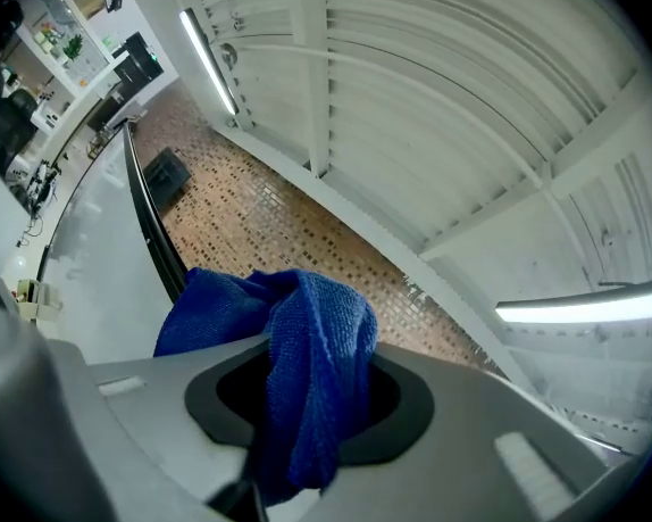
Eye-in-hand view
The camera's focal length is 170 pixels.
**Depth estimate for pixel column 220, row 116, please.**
That's 1.88 metres.

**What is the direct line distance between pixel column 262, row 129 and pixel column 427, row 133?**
The distance is about 2.13 metres.

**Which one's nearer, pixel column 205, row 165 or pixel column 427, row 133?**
The closer one is pixel column 427, row 133.

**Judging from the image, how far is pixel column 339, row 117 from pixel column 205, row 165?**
It comes to 1.91 metres.

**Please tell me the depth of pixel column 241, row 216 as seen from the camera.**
1.68 metres from the camera.

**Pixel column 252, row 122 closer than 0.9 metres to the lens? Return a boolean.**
false

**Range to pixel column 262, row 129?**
I'd say 1.93 metres.

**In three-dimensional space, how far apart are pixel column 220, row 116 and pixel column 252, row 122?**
They're about 0.62 metres apart.

